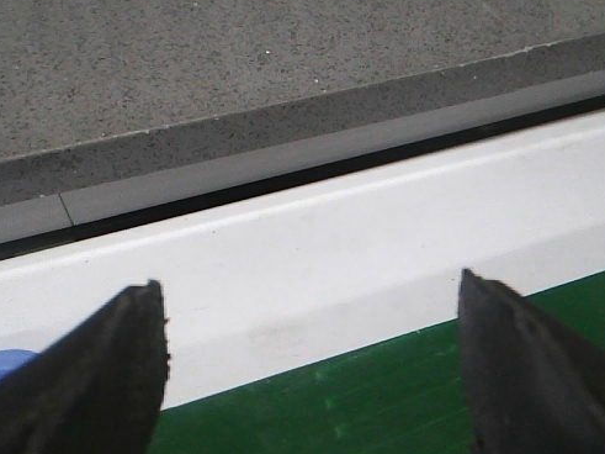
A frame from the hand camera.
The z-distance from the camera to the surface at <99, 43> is 49 cm.
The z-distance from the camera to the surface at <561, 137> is 53 cm.
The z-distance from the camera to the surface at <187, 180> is 48 cm.
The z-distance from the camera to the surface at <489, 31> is 48 cm.
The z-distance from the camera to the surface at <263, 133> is 45 cm.
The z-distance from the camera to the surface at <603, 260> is 44 cm.
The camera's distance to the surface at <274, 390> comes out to 32 cm.
